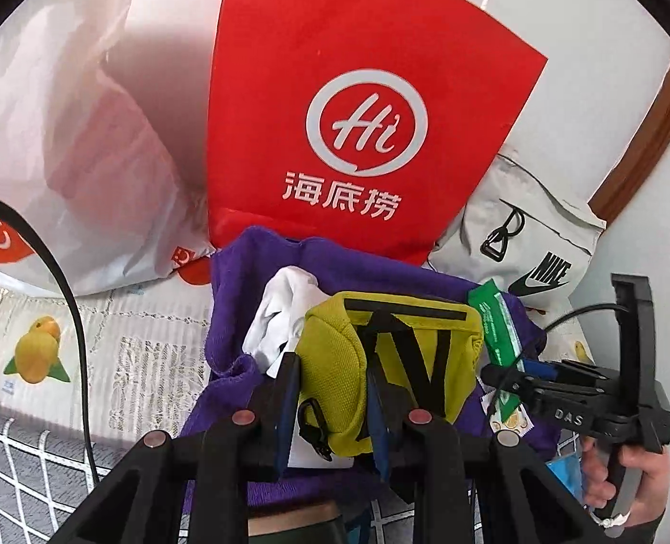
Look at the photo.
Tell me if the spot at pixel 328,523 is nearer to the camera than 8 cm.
No.

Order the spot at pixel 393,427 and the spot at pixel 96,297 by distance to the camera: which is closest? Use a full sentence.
Between the spot at pixel 96,297 and the spot at pixel 393,427, the nearer to the camera turns out to be the spot at pixel 393,427.

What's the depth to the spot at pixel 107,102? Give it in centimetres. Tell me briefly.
The spot at pixel 107,102 sits 11.3 cm from the camera.

